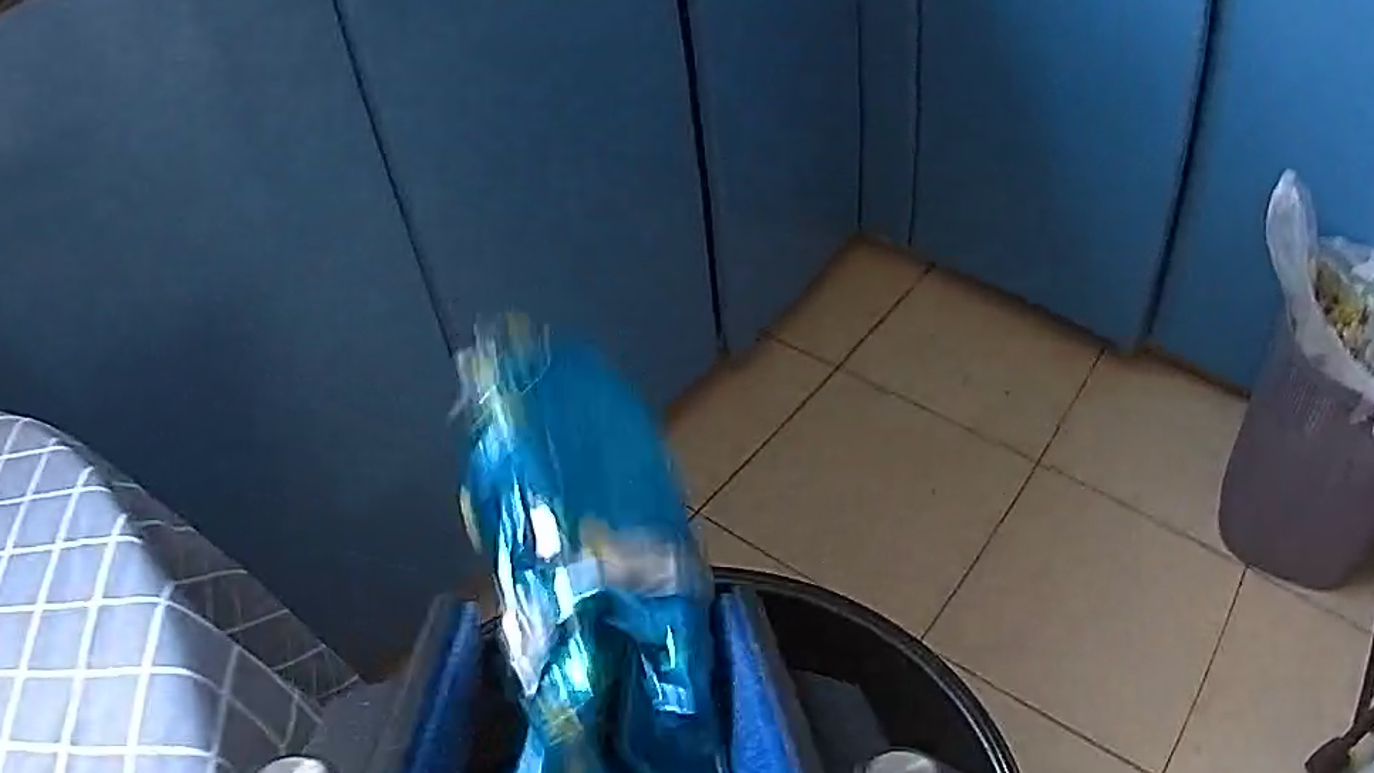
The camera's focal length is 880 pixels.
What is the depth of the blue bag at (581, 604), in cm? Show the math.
Actual span ~ 2.8 cm
Edge pixels: (499, 607), (712, 601)
Span in pixels = sqrt((712 - 499)**2 + (607 - 601)**2) = 213 px
Distance = focal length * actual span / span in pixels = 880 * 2.8 / 213 = 11.6 cm
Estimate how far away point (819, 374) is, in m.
1.129
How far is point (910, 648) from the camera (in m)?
0.268
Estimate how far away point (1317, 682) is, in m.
0.661
